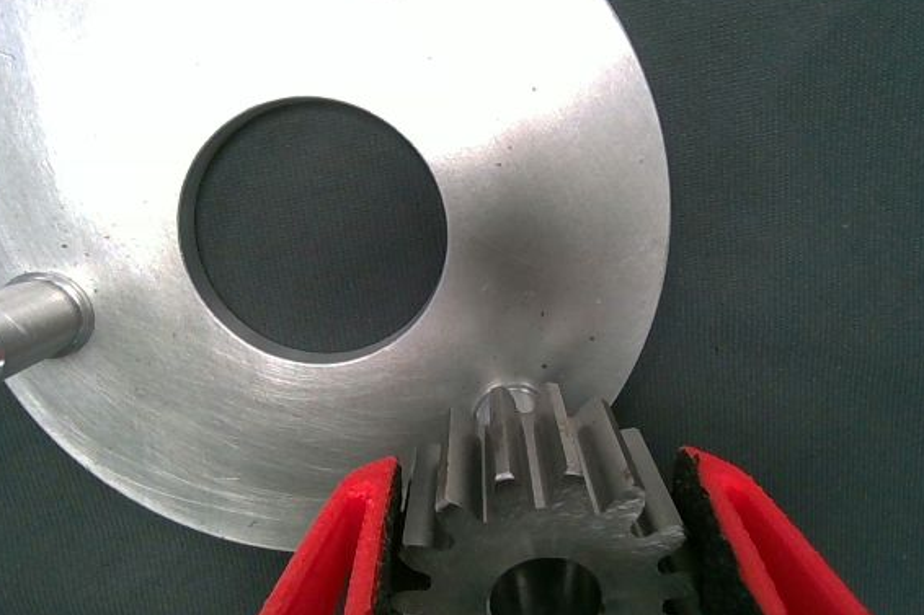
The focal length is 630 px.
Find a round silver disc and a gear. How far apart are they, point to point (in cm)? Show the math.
Round silver disc: at (110, 51), depth ~ 11.0 cm
Gear: at (542, 516), depth ~ 7.8 cm
Offset in the image plane ~ 10.3 cm
Depth offset = 11.0 - 7.8 = 3.2 cm
Total distance = sqrt(offset in the image plane**2 + depth offset**2) = sqrt(10.3**2 + 3.2**2) = 10.8 cm
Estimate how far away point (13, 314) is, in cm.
10.4
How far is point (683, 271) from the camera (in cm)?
13.0
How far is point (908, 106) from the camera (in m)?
0.126
